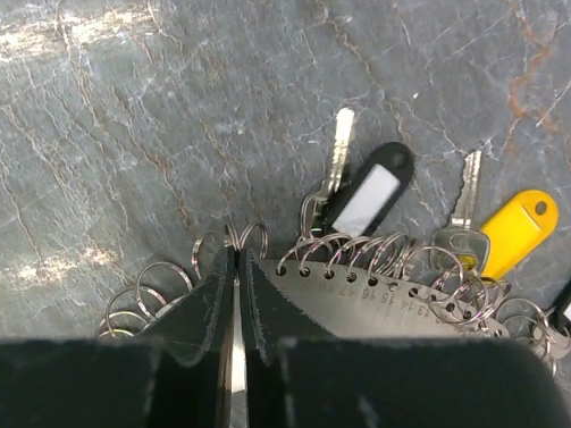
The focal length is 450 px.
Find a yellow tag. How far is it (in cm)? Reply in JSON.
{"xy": [526, 220], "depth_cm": 18.5}
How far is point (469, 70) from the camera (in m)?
0.174
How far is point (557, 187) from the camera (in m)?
0.189
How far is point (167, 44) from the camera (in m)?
0.154
